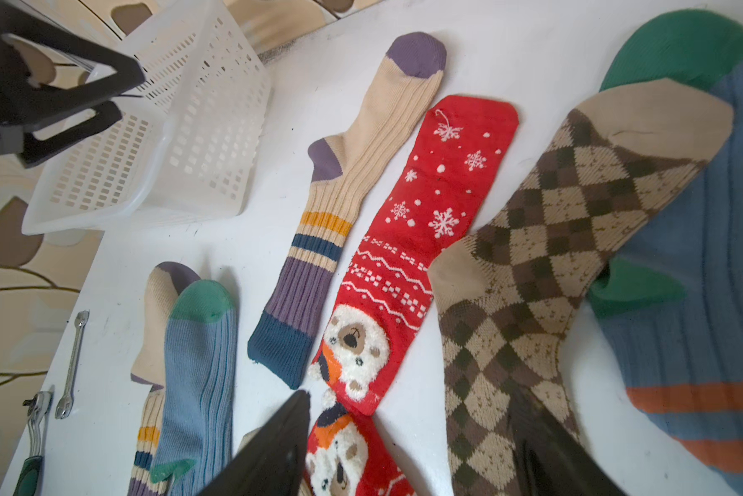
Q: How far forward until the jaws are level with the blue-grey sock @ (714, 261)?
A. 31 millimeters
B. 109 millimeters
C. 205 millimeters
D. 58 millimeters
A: D
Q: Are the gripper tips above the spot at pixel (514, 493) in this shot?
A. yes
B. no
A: A
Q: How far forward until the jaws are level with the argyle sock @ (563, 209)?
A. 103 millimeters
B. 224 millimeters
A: A
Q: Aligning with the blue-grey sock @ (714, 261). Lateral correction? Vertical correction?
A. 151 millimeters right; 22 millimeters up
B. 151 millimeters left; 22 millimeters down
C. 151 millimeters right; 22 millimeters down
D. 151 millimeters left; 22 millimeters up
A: A
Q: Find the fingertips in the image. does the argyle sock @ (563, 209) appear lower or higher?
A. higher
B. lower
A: A
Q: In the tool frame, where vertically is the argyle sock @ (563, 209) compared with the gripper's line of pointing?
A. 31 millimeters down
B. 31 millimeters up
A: B
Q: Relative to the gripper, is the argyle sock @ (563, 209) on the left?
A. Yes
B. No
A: B
